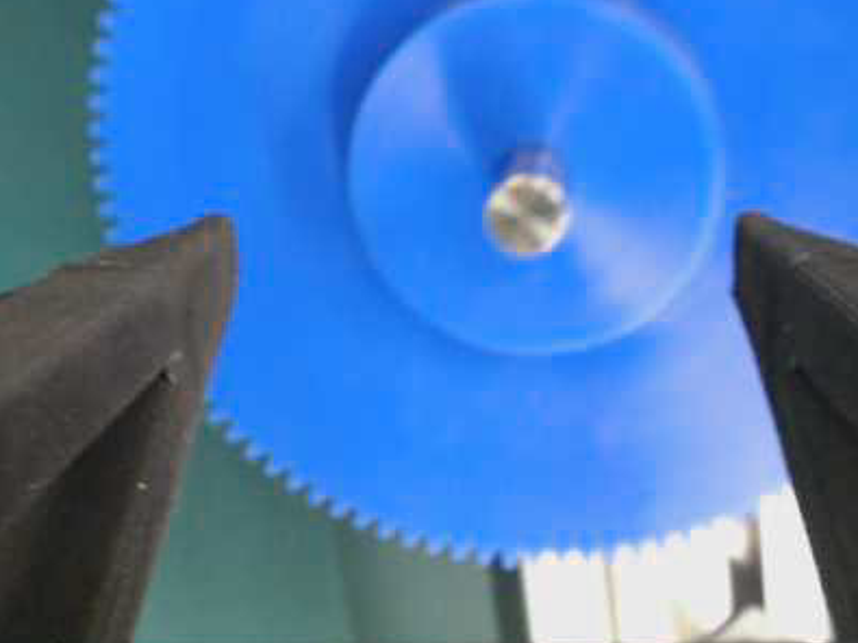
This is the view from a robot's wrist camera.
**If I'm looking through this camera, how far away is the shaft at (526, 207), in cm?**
19.9

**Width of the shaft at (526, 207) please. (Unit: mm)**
12

